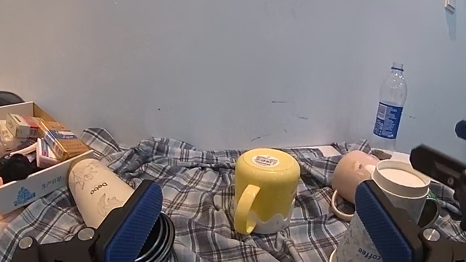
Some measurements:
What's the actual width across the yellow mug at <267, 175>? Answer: 7.6 centimeters
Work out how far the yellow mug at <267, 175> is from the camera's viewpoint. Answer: 28.0 centimeters
